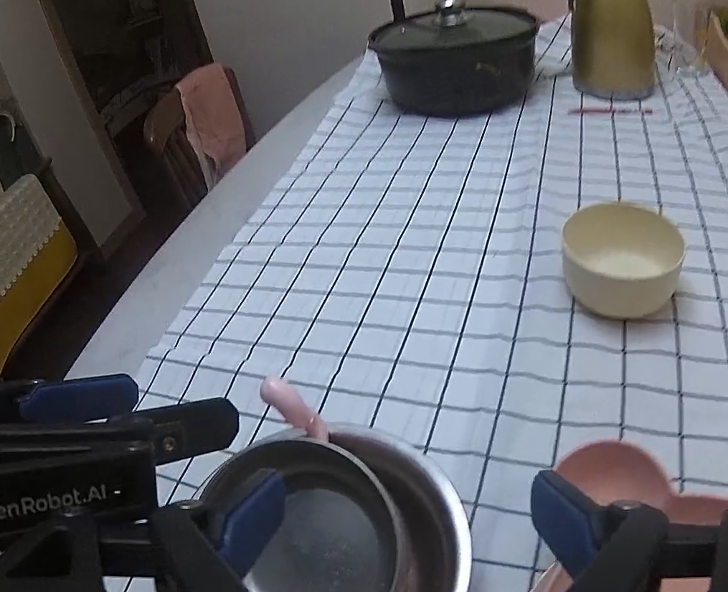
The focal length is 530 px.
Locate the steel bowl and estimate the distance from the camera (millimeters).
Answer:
(427,511), 291 millimeters

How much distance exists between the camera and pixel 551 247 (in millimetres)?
503

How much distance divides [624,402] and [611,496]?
0.113 meters

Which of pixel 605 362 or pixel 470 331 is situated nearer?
pixel 605 362

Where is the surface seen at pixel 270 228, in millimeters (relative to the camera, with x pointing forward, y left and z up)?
(649, 115, 84)

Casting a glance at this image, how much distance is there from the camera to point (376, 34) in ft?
2.650

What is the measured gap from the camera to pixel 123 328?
1.891ft

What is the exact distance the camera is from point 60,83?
1.926m

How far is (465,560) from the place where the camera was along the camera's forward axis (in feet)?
0.844

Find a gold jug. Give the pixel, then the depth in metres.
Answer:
(610, 16), 0.665 metres

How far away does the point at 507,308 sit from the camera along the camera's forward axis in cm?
45.9

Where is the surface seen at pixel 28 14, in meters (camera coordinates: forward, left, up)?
(1.670, 1.418, 1.210)

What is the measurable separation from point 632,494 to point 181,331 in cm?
45.3

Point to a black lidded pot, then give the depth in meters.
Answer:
(455, 57), 0.693 meters

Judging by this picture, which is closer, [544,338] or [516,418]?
[516,418]

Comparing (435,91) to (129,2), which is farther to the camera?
(129,2)

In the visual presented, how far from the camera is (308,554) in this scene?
28.9 centimetres

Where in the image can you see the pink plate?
(714, 509)

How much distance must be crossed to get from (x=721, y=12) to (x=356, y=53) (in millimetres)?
865

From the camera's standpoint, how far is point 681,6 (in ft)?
2.740

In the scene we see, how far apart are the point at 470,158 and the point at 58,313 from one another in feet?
6.469

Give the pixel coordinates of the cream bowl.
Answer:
(624, 267)
